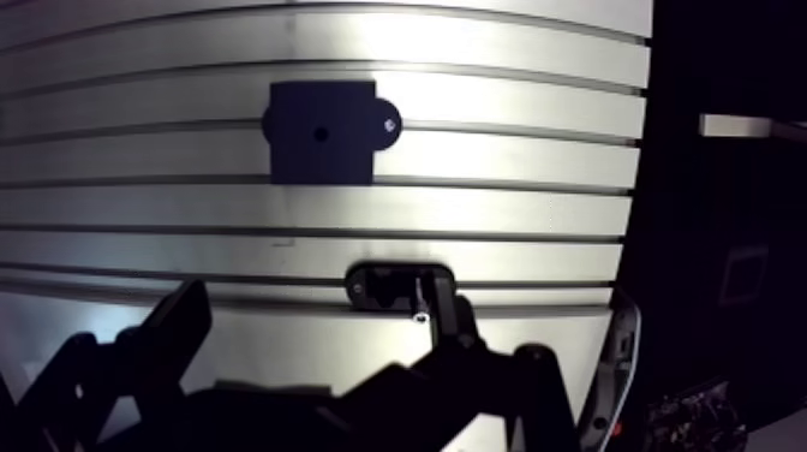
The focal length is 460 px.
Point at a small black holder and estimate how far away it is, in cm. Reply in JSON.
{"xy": [329, 123], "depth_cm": 31.3}
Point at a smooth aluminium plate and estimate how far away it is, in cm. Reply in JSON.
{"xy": [435, 97], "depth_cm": 37.5}
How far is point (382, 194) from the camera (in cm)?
40.5
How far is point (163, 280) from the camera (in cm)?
42.6
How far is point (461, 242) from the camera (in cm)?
42.5
